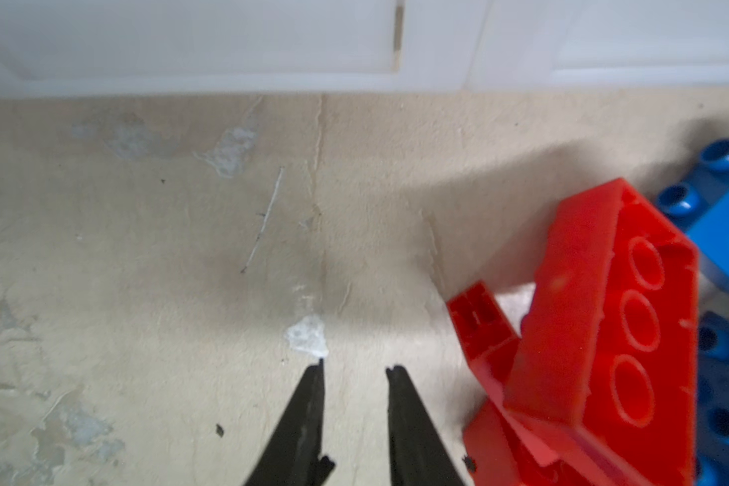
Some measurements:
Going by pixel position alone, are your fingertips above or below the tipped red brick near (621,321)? below
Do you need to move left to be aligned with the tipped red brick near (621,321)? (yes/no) no
